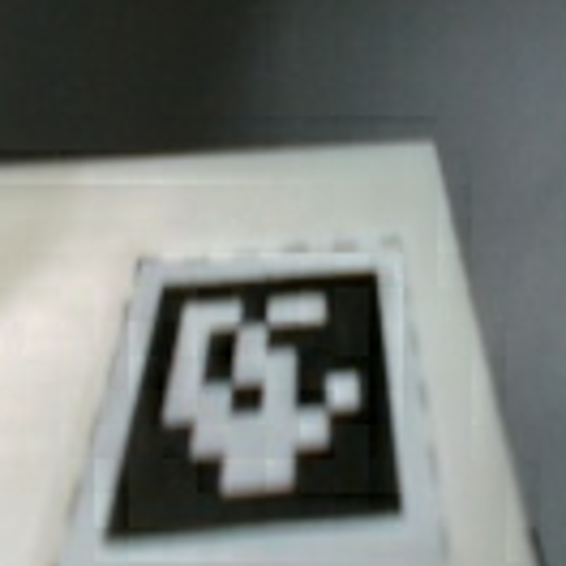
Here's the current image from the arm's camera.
Q: In this picture, how far from the camera is the spot at pixel x=109, y=75?
A: Roughly 12.5 centimeters
Q: Check: the spot at pixel x=358, y=87 nearer than 27 centimeters to camera?
A: Yes
Q: Who's farther from the camera here, the spot at pixel x=512, y=392 or the spot at pixel x=353, y=19?
A: The spot at pixel x=512, y=392
Q: 6 centimeters: is the spot at pixel x=533, y=388 farther than that from the camera?
A: Yes
